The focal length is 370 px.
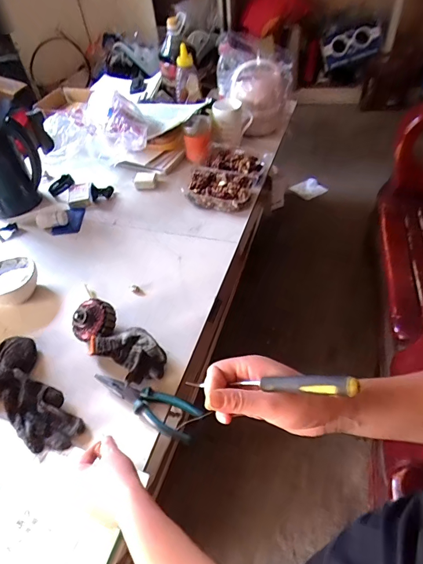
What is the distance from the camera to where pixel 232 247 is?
2.697 ft

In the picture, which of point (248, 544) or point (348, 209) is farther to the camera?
point (348, 209)

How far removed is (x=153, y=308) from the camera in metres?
0.71

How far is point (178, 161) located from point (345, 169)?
2.983 ft

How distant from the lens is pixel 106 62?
67.85 inches

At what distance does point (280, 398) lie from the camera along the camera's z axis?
1.112 ft

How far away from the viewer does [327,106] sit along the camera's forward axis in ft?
7.17

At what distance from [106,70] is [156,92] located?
2.442ft

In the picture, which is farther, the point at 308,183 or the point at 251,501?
the point at 308,183

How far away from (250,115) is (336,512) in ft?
3.35

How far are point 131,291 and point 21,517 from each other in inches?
15.61

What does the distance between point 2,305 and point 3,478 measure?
33.9 centimetres

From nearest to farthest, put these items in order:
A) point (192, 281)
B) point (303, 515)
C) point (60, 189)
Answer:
point (192, 281)
point (303, 515)
point (60, 189)

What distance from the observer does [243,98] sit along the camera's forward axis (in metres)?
1.04

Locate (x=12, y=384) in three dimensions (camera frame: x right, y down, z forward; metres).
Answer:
(-0.314, 0.161, 0.578)

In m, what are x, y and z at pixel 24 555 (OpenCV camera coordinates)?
(-0.220, 0.321, 0.431)

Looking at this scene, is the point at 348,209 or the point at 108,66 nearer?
the point at 348,209

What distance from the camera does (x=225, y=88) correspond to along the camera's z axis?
1.07 m

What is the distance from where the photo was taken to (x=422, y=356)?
28.89 inches

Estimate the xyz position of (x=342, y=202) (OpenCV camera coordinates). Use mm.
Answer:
(570, -346, 1605)

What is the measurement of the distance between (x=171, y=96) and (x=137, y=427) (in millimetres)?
1046

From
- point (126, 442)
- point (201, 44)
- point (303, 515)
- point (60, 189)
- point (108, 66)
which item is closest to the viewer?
point (126, 442)

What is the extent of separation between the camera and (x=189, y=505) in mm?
814
